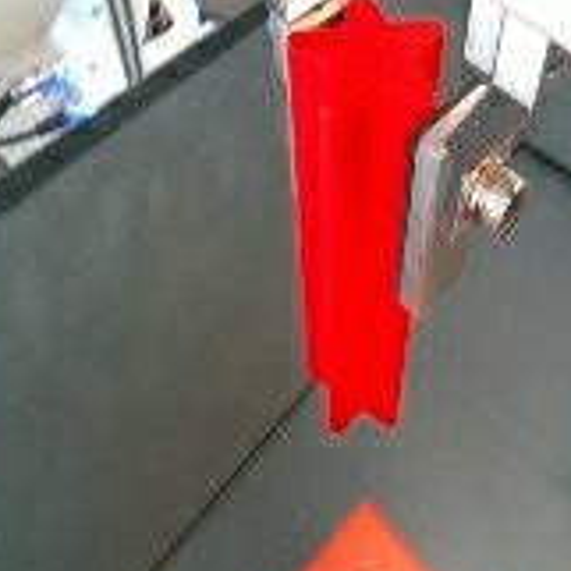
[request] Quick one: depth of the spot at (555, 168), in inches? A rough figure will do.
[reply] 24 inches.
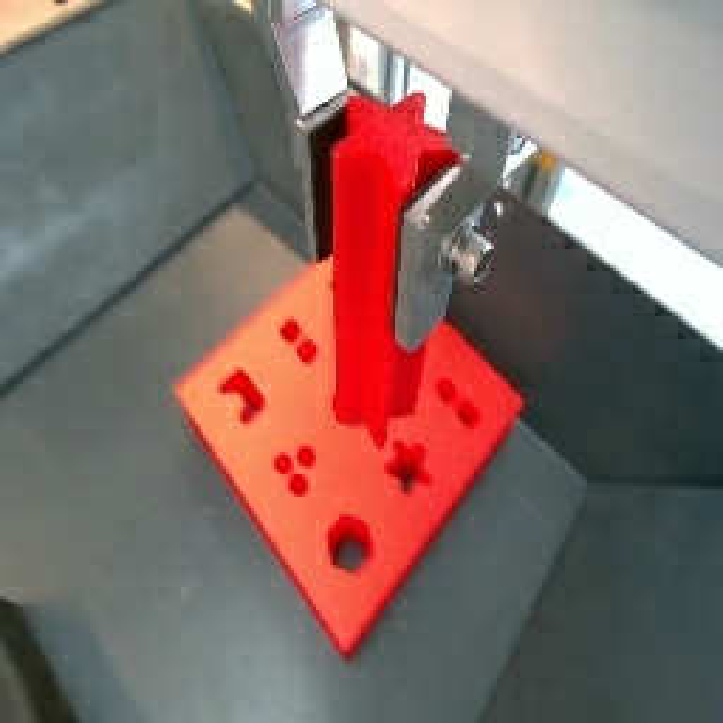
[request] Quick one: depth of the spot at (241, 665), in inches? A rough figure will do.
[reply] 14 inches.
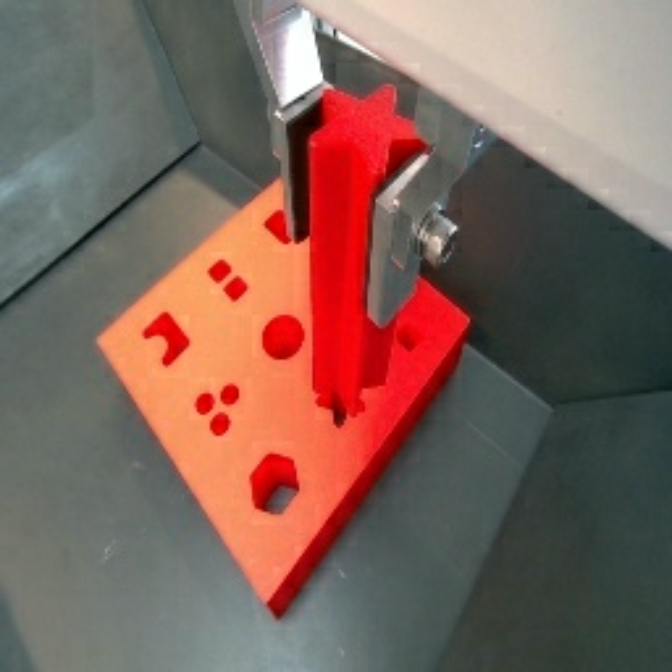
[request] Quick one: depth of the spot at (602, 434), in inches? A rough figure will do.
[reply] 12 inches.
